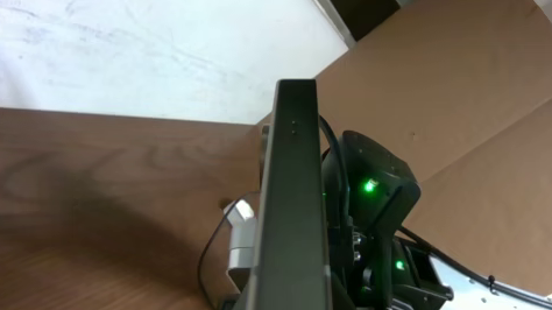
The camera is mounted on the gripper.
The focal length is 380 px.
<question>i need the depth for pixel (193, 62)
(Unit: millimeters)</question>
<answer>637</answer>
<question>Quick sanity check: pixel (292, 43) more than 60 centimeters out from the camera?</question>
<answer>Yes.</answer>
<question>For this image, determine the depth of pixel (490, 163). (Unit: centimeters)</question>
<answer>90.8</answer>
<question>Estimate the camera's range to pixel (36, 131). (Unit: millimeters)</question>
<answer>489</answer>
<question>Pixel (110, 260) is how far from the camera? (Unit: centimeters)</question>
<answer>45.7</answer>
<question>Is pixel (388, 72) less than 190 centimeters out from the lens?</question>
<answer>Yes.</answer>
